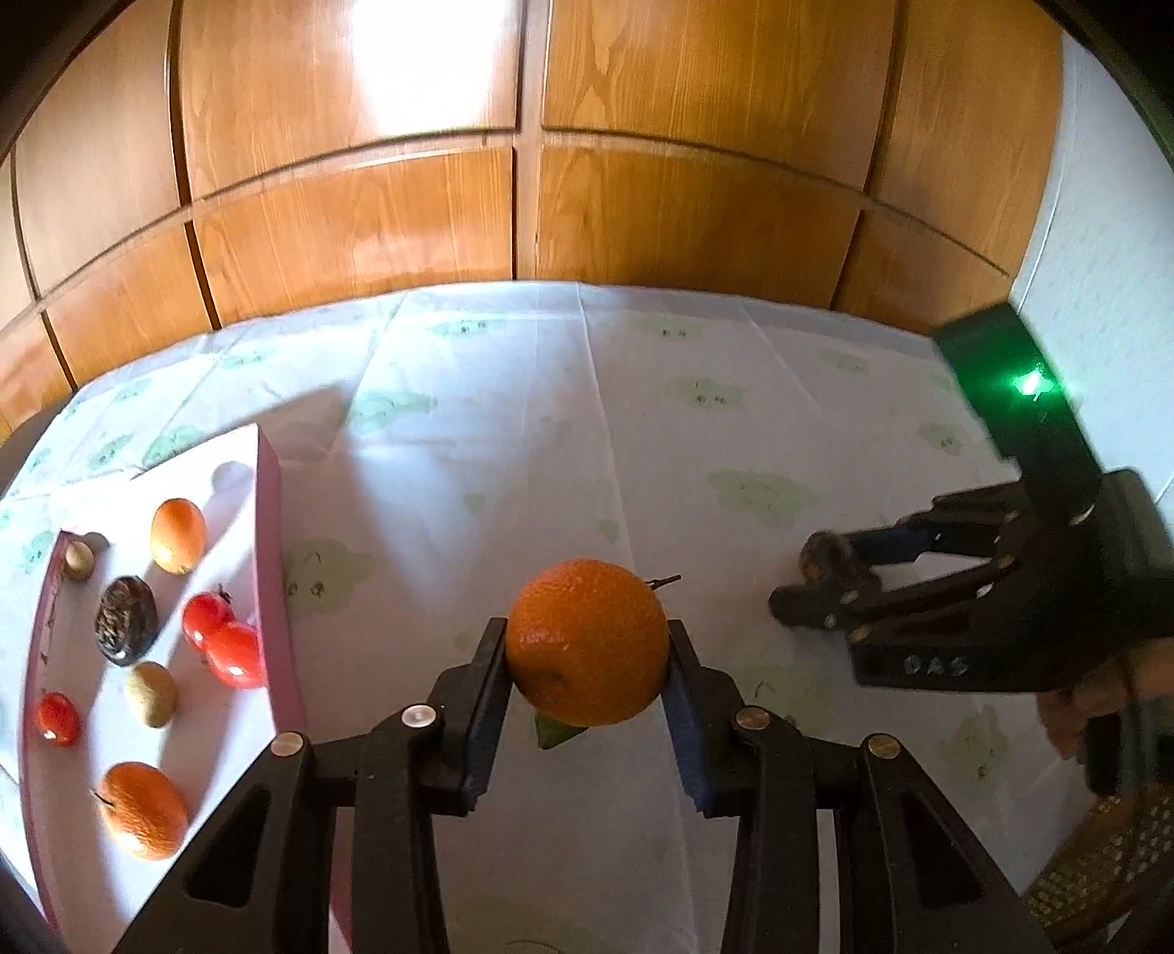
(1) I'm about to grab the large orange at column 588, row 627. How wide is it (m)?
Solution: About 0.037 m, judging by the image.
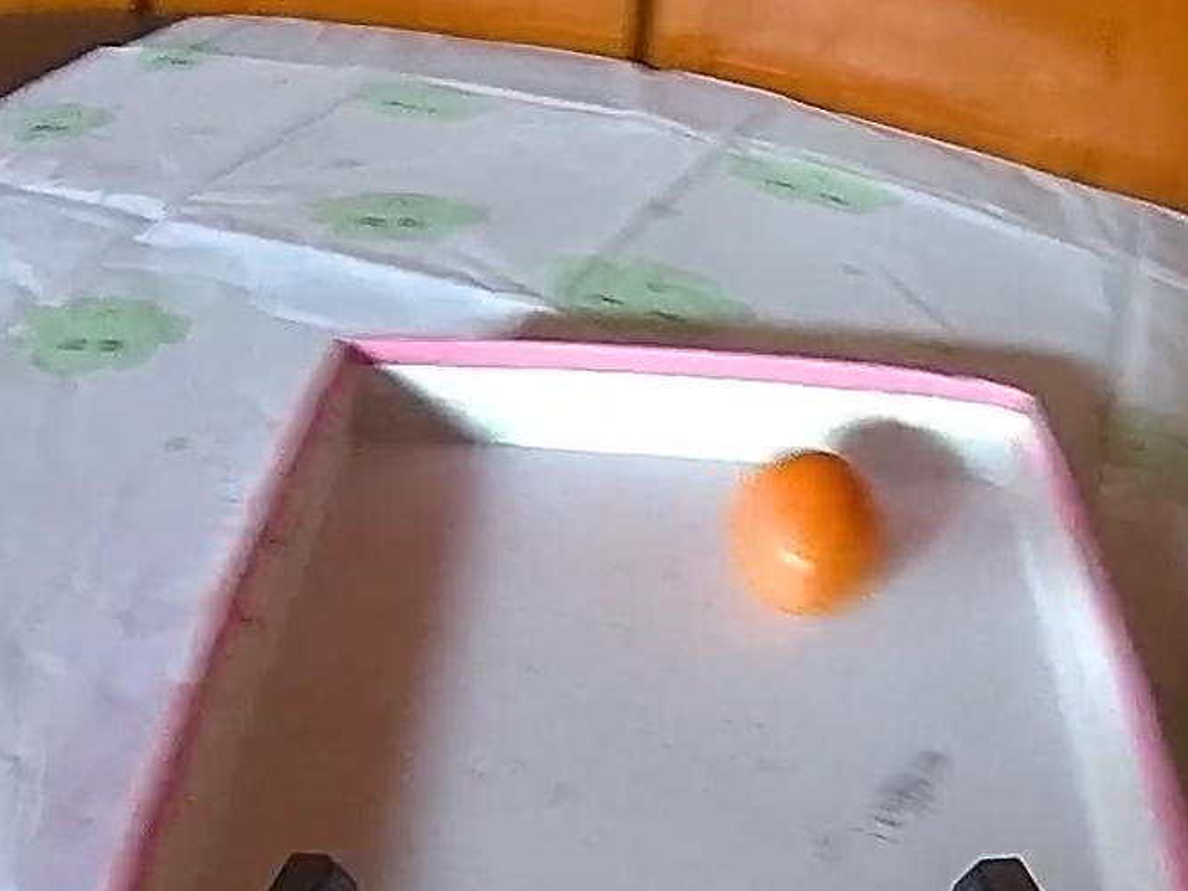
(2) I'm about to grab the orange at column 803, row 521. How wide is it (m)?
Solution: About 0.033 m, judging by the image.
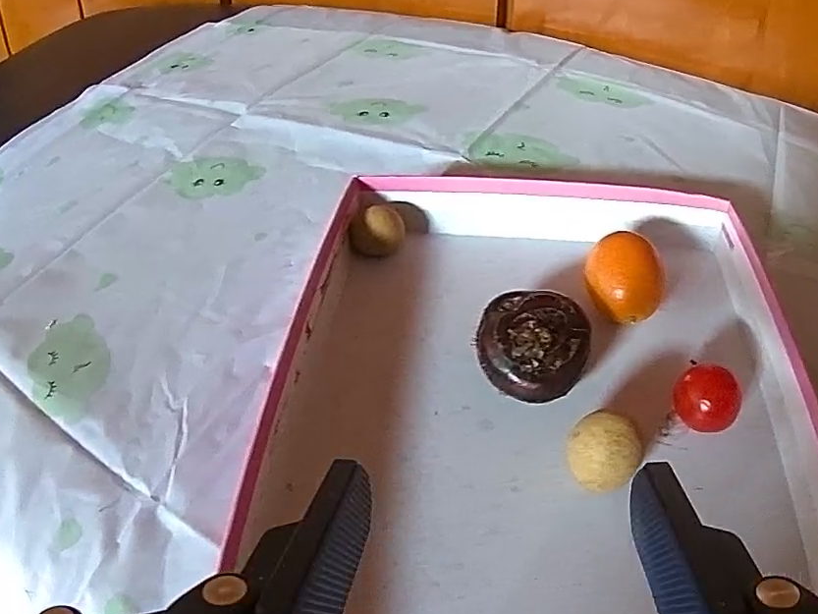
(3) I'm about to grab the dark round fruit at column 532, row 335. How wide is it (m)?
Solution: About 0.041 m, judging by the image.
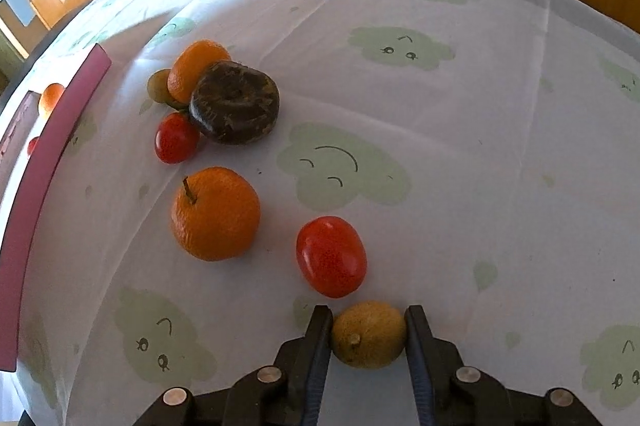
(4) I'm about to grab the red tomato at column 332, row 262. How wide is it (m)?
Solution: About 0.025 m, judging by the image.
